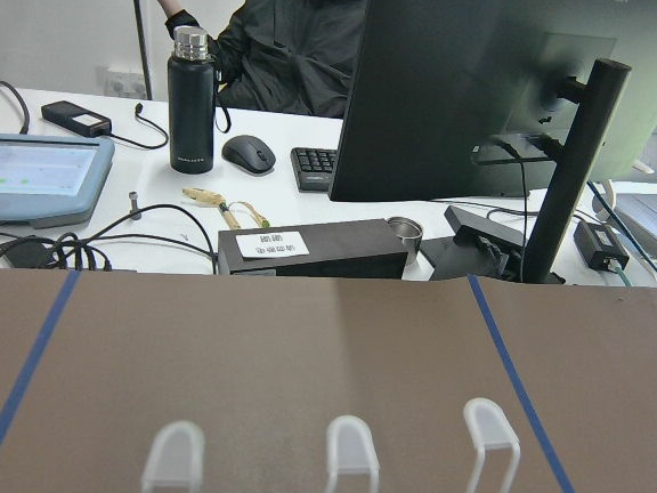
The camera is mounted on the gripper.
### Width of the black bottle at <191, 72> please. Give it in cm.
6.7 centimetres

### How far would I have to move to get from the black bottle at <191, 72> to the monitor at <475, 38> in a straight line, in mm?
450 millimetres

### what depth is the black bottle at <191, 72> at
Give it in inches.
31.2 inches

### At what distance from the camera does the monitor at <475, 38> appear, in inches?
21.6 inches

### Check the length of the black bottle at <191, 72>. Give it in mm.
229 millimetres

